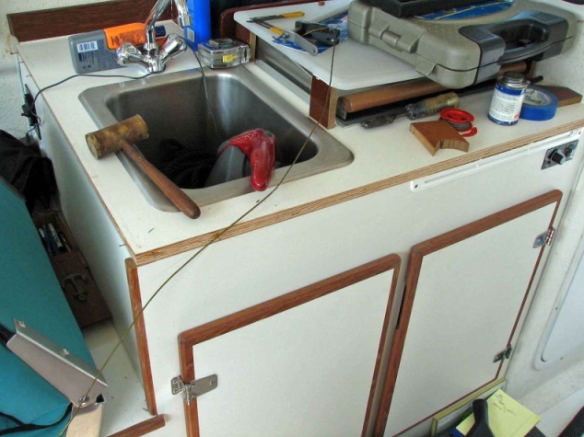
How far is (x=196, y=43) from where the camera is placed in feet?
4.43

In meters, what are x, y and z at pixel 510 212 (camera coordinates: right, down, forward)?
(0.46, -0.01, 1.19)

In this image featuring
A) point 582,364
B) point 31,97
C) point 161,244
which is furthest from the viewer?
point 582,364

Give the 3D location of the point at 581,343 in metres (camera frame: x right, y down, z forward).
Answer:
(0.92, 0.40, 1.80)

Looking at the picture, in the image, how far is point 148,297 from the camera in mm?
818

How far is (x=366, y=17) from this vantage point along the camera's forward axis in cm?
110

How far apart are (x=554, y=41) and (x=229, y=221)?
749mm

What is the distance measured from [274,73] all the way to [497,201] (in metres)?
0.55

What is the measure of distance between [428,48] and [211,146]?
61 centimetres

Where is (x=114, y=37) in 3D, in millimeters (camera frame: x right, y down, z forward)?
(-387, -396, 1240)

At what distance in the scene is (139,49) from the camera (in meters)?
1.25

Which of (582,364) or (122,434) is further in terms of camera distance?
(582,364)

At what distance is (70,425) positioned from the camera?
0.89 metres

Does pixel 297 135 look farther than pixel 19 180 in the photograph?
No

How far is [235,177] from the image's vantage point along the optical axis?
3.51 ft

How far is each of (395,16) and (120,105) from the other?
0.59 m

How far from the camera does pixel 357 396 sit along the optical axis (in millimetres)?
1272

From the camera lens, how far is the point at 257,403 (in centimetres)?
108

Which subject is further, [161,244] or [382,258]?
[382,258]

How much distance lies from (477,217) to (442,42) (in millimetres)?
374

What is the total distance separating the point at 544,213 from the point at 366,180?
550 mm

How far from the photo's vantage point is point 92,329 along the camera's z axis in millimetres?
1127

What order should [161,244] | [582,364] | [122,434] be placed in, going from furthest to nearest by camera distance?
[582,364] → [122,434] → [161,244]
